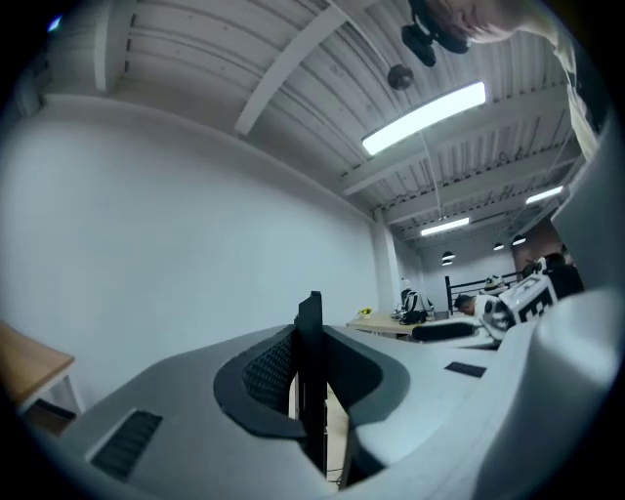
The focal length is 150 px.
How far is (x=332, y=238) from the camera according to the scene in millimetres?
1733

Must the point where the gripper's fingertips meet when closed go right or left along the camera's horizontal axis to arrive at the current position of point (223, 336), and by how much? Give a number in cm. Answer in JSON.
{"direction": "left", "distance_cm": 59.1}

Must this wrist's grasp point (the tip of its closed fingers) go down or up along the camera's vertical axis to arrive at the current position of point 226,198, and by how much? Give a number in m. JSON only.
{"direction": "up", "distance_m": 0.426}

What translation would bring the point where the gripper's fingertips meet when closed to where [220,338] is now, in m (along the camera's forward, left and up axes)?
(0.666, 0.604, -0.529)

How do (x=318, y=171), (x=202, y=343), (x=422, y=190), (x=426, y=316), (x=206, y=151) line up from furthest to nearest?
(x=422, y=190), (x=318, y=171), (x=426, y=316), (x=206, y=151), (x=202, y=343)

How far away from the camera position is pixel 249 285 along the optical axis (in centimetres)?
99.9

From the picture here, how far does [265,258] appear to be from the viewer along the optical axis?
1.128m

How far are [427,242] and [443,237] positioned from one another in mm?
490

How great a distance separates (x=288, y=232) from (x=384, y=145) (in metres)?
1.110

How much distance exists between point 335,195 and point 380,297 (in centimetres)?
177.4

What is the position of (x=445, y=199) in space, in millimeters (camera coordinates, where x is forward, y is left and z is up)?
(1773, -2082, 766)

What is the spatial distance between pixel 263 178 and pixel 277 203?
272mm

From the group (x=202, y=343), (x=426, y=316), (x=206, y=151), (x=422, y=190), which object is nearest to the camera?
(x=202, y=343)

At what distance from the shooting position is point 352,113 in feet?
3.579

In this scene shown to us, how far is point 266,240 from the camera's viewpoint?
1161 mm

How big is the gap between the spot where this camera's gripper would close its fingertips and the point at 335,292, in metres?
1.579

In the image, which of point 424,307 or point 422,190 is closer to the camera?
point 424,307

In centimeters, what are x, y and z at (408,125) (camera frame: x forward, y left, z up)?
(77.6, -70.7, 90.7)

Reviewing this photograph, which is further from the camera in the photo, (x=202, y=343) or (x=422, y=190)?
(x=422, y=190)

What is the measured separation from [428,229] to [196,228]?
129.41 inches

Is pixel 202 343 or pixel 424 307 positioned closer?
pixel 202 343

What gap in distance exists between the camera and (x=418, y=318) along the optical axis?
1.218m

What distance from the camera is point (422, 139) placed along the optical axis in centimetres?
96.7

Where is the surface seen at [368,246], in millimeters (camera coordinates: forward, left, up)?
(2321, -920, 33)

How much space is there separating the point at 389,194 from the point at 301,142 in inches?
63.47

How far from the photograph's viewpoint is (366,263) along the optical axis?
2.175m

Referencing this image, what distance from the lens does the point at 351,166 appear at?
173.8cm
